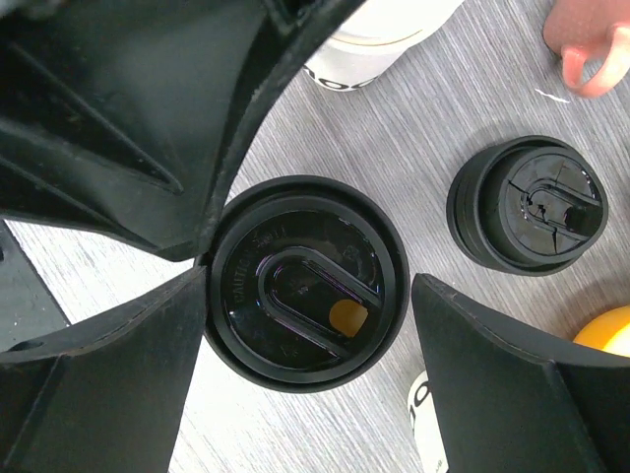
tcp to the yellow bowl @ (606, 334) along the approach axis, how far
Around 2.1 centimeters forward.
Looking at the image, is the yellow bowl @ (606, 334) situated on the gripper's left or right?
It's right for the yellow bowl @ (606, 334).
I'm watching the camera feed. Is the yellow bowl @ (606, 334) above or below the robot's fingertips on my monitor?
In the shot, the yellow bowl @ (606, 334) is below the robot's fingertips.
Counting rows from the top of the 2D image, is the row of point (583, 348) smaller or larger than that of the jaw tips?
The row number is larger for point (583, 348).
